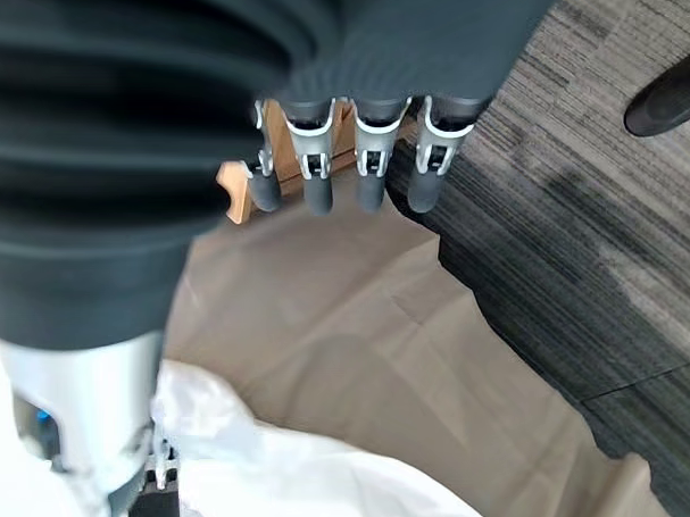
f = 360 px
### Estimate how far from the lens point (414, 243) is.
Somewhere near 58.7 centimeters.

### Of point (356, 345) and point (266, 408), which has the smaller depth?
Point (266, 408).

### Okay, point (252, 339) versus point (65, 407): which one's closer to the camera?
It looks like point (65, 407) is nearer.

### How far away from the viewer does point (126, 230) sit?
Roughly 5.4 centimeters from the viewpoint.

